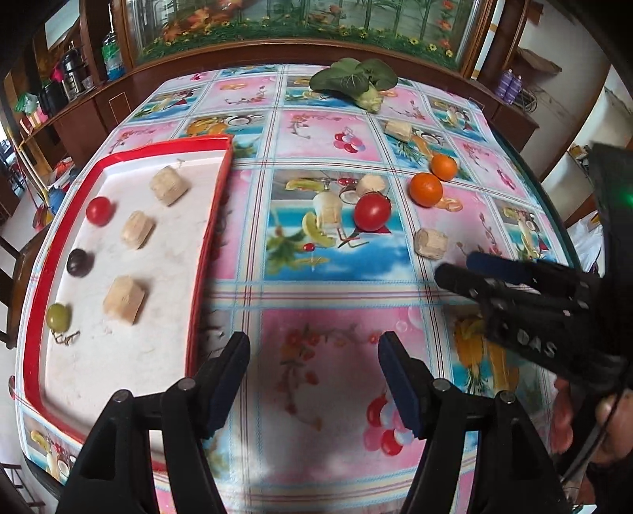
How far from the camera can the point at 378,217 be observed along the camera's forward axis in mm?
186

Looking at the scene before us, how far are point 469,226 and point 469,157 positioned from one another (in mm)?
170

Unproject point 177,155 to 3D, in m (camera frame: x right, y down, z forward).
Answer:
(-0.154, -0.132, 0.221)

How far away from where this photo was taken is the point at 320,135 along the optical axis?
0.268m

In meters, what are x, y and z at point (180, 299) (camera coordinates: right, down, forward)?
(-0.098, 0.020, 0.160)

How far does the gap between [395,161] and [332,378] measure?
24.3cm

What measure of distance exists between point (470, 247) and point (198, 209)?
267 mm

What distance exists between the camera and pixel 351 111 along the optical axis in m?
0.311

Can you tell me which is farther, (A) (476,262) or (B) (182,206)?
(B) (182,206)

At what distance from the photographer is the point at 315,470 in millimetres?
117

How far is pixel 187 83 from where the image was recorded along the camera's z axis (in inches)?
13.54

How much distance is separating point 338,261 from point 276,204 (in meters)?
0.076

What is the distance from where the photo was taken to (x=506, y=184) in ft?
0.920

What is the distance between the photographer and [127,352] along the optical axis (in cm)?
13.5

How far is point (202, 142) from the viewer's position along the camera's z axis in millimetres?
212

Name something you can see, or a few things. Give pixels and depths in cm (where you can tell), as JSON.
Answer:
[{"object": "dark plum", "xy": [79, 261]}, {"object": "red-rimmed tray", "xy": [209, 220], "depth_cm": 15.9}, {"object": "beige block", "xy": [431, 243], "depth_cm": 18.2}, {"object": "big tomato", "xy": [371, 211], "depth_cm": 18.5}, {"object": "green grape", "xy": [59, 316]}, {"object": "small tomato", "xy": [99, 211]}]

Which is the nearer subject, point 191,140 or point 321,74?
point 191,140
